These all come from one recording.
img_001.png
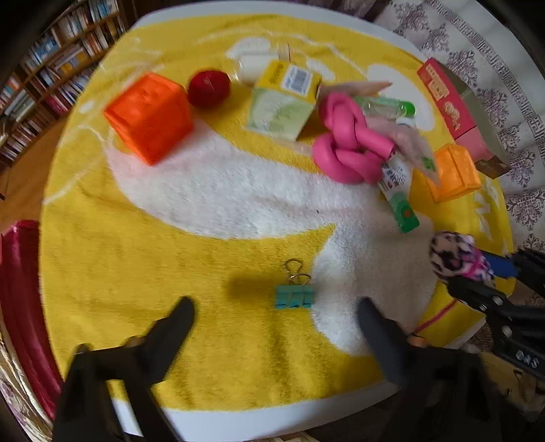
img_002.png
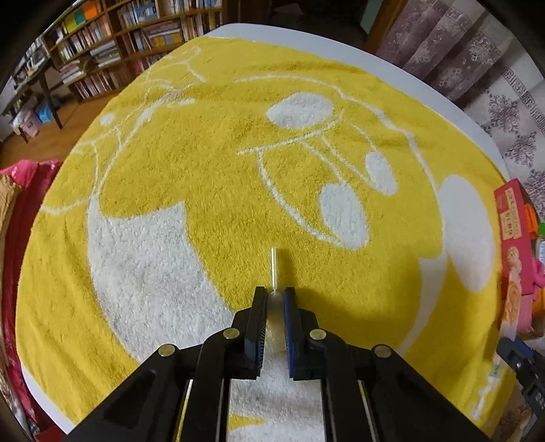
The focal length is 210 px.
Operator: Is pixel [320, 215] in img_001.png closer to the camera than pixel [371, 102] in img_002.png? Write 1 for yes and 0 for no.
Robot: 1
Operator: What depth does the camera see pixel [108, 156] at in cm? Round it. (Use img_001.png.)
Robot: 14 cm
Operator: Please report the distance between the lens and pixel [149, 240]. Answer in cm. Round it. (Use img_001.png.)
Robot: 14 cm
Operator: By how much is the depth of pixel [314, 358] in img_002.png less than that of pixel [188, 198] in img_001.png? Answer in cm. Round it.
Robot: 7 cm
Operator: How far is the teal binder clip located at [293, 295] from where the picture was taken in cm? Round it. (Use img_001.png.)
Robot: 14 cm
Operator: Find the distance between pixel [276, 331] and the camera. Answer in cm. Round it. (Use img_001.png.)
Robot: 14 cm
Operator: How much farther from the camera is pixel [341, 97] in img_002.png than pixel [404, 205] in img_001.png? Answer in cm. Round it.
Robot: 3 cm
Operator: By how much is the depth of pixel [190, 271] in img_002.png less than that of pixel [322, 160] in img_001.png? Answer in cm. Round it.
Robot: 3 cm
